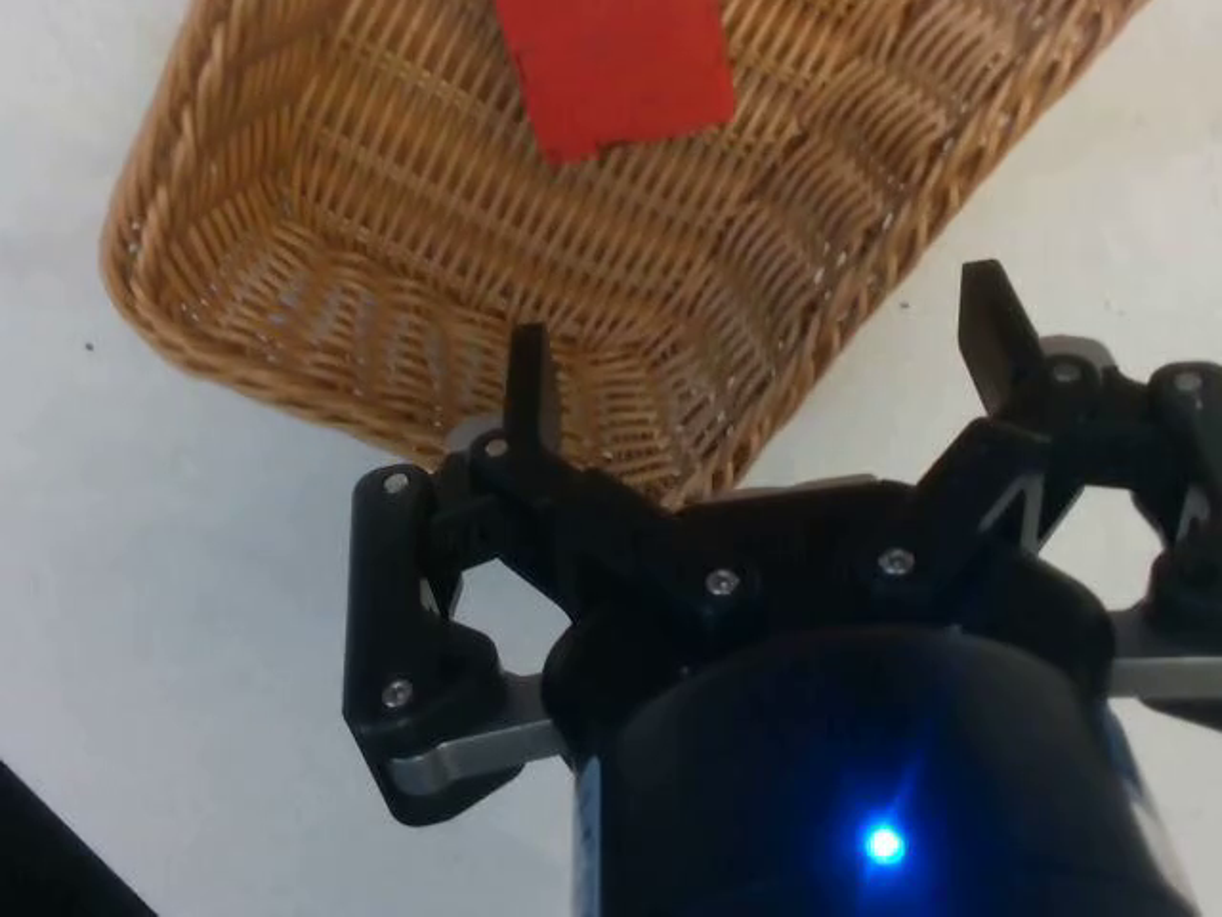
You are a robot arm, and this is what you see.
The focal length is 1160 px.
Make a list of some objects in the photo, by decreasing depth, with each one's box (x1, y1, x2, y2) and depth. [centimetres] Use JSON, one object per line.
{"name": "brown wicker basket", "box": [103, 0, 1140, 504], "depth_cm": 35.3}
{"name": "red cloth", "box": [496, 0, 735, 162], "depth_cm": 27.2}

